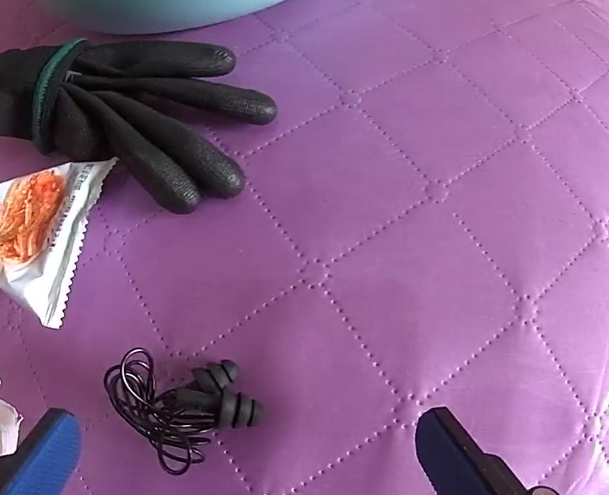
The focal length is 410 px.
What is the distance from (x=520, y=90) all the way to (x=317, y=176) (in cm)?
12.4

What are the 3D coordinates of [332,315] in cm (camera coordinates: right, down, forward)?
(1.0, 2.4, 14.4)

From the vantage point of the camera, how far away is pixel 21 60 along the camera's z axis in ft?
0.472

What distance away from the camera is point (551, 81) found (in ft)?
0.616

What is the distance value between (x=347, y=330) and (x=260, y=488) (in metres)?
0.064

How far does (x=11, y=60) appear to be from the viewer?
14.3 centimetres

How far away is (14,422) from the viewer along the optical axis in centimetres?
10.4

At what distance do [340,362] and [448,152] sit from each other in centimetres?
10.1

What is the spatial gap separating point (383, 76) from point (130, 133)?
0.119m

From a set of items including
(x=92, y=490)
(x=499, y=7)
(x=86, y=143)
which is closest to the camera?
(x=92, y=490)

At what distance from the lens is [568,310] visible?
14.3 centimetres

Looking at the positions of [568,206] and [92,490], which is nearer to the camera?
[92,490]

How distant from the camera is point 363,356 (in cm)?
13.8

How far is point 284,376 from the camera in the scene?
13.6 centimetres

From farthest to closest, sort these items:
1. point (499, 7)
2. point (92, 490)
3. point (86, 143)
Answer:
point (499, 7) → point (86, 143) → point (92, 490)

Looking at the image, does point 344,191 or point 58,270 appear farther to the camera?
point 344,191

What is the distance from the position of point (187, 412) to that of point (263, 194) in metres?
0.088

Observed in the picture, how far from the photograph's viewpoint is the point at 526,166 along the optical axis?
0.166 m

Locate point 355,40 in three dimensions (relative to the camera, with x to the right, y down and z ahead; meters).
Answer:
(0.030, -0.109, 0.196)

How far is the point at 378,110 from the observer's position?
177mm

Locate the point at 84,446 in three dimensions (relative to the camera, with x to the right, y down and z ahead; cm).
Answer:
(-8.3, 7.5, 12.7)

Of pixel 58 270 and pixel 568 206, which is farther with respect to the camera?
pixel 568 206

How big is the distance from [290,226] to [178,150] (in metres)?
0.052
